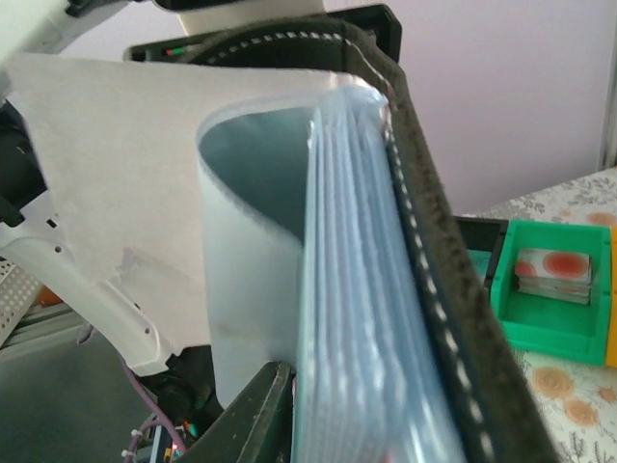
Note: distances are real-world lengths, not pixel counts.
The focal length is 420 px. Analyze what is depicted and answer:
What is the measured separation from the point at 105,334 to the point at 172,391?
0.09 metres

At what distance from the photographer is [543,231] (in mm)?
547

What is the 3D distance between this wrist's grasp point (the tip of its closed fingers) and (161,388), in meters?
0.39

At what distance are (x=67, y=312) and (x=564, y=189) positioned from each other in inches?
38.03

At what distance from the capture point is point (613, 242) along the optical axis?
479 millimetres

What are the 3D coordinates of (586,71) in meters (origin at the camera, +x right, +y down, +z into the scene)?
(0.471, -0.271, 0.671)

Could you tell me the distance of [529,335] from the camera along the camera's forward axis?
456 mm

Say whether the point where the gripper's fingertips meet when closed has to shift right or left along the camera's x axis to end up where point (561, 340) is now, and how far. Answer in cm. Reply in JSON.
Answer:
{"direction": "right", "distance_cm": 27.3}

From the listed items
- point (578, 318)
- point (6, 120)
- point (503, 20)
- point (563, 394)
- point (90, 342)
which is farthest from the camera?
point (90, 342)

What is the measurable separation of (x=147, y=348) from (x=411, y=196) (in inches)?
15.93

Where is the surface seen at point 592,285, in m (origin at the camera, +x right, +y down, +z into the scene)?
(0.352, 0.067, 0.489)

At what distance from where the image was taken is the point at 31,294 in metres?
0.87

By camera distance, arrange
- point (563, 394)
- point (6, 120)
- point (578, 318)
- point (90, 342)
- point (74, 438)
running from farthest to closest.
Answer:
point (90, 342), point (74, 438), point (578, 318), point (563, 394), point (6, 120)

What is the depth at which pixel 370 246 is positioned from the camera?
0.205 ft

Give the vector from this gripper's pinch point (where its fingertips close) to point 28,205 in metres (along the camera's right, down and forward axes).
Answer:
(-0.235, -0.056, 0.254)

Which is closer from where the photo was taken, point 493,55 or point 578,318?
point 578,318

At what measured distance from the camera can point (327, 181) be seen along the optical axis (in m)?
0.07

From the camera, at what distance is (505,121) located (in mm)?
700

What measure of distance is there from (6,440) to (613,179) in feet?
3.42

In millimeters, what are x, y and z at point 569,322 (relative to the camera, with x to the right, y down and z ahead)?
(326, 114, 495)

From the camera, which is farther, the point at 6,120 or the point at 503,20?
the point at 503,20

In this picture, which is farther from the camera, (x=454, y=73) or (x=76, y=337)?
(x=76, y=337)

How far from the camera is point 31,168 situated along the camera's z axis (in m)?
0.35

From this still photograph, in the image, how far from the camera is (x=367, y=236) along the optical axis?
0.06 m

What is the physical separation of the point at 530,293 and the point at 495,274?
92 millimetres

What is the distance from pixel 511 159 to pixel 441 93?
201 mm

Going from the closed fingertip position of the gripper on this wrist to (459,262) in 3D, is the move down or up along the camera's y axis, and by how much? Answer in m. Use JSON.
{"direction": "up", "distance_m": 0.030}
